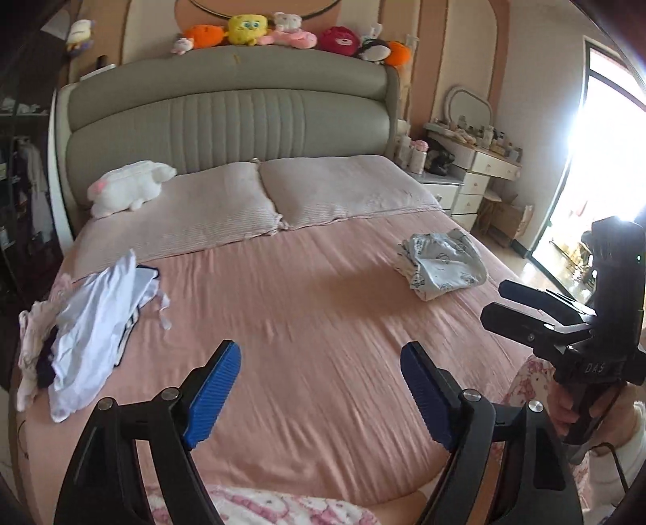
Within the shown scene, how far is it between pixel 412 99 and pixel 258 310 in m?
1.43

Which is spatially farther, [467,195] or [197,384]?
[467,195]

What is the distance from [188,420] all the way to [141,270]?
55.0 centimetres

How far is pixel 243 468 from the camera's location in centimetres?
25.7

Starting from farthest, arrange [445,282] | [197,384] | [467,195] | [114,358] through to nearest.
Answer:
[467,195]
[445,282]
[114,358]
[197,384]

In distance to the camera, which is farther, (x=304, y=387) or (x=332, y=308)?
(x=332, y=308)

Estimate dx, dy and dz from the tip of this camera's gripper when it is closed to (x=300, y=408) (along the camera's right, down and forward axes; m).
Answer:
(-0.030, 0.171, 0.211)

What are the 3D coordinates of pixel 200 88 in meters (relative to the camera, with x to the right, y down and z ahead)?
(-0.439, -0.687, 0.641)

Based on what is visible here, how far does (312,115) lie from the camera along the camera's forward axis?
0.87m

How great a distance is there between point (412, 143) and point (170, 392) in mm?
1363

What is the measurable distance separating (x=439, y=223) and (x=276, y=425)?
823 mm

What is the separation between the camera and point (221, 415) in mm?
312

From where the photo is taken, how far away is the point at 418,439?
1.017 feet

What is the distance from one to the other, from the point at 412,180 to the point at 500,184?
1.33 m

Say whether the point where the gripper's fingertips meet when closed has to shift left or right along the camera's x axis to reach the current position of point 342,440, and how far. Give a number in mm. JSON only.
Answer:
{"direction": "right", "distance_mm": 34}

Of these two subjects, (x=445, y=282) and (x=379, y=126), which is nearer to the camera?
(x=445, y=282)

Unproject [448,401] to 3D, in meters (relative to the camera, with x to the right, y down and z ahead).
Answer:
(0.044, 0.044, 0.069)

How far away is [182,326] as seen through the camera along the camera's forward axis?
0.42m

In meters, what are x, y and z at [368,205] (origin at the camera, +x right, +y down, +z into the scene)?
(0.159, -0.231, 0.796)

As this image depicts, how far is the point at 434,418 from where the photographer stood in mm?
74

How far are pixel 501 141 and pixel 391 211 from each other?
66.93 inches

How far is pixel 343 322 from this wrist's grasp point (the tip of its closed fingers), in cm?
35.4

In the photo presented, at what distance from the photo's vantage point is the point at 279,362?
398 millimetres

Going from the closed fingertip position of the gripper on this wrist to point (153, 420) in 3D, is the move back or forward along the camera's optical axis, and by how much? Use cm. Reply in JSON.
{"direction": "back", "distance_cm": 7.3}

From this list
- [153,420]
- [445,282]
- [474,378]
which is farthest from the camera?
[445,282]

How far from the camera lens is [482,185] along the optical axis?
1324mm

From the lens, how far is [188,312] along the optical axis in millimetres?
451
